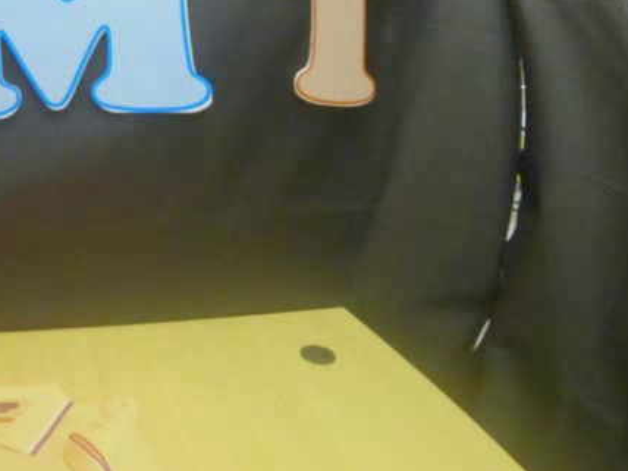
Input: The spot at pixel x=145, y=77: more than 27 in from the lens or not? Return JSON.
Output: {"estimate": false}
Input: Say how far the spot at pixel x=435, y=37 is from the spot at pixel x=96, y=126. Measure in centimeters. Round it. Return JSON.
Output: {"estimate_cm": 59}
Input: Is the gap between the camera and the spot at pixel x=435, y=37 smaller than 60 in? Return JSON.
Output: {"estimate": true}
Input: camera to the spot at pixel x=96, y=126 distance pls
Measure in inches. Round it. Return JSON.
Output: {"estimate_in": 21}
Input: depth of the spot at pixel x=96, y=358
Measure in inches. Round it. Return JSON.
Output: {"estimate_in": 22}
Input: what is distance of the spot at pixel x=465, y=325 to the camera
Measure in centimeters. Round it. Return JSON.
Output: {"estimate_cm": 90}
